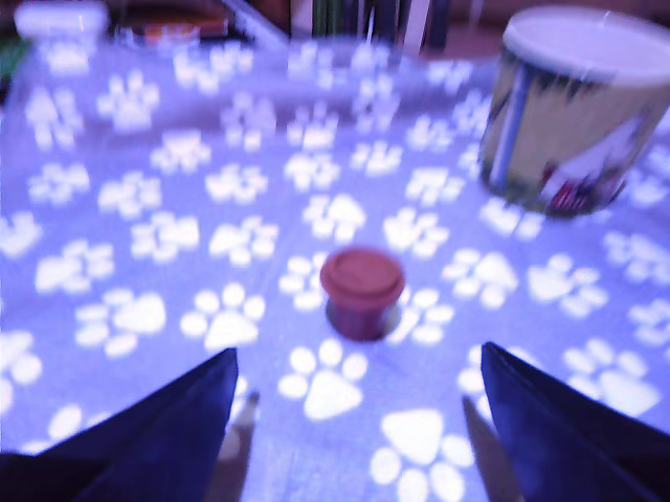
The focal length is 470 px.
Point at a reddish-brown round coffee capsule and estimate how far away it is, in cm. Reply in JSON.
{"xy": [361, 291], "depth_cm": 16.3}
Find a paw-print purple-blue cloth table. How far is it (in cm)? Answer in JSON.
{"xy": [135, 209], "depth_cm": 24.0}
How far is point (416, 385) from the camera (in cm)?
17.0
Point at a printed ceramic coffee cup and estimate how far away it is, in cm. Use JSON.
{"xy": [572, 111], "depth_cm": 20.6}
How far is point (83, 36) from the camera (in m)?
0.334
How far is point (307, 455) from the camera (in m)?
0.150
